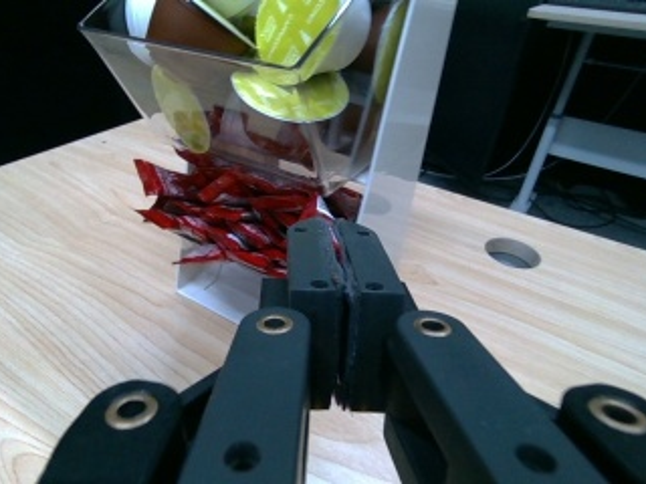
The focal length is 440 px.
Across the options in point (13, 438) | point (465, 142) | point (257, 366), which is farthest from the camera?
point (465, 142)

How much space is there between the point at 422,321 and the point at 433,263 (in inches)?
13.30

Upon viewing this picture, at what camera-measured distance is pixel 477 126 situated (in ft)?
5.161

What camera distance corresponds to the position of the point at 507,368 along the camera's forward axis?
311 millimetres

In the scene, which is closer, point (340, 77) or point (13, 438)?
point (340, 77)

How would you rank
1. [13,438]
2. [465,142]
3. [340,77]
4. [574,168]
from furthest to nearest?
[574,168] > [465,142] > [13,438] > [340,77]

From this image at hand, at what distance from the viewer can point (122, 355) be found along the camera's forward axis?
28.9cm

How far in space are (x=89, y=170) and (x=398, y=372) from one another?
53.1cm

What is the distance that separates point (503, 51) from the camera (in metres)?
1.430

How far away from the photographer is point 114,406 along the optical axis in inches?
2.20

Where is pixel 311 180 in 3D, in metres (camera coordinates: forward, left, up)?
(0.217, 0.006, 0.030)

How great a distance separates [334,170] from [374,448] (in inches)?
6.26

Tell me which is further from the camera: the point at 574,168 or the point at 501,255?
the point at 574,168

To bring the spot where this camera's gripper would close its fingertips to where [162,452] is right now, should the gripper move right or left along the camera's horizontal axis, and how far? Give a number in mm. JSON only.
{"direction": "left", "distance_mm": 20}

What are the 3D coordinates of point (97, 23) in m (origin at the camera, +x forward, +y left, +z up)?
(0.209, 0.112, 0.109)

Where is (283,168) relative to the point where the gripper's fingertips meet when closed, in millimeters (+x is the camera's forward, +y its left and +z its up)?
(110, 21, 44)

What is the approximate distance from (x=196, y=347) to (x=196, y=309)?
0.039m

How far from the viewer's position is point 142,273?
36.1 cm

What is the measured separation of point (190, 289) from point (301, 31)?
8.81 inches

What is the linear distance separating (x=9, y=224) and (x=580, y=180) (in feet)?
7.376

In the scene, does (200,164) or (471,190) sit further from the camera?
(471,190)

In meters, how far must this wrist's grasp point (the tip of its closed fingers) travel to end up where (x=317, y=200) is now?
0.118

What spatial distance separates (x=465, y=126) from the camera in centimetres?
160.6

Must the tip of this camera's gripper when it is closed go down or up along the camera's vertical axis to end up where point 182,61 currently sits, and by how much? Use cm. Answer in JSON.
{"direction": "up", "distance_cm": 8.7}

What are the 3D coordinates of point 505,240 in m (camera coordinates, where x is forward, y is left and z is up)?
(0.450, -0.181, 0.001)

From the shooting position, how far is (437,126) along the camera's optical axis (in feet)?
5.560

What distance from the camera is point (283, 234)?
0.252 metres
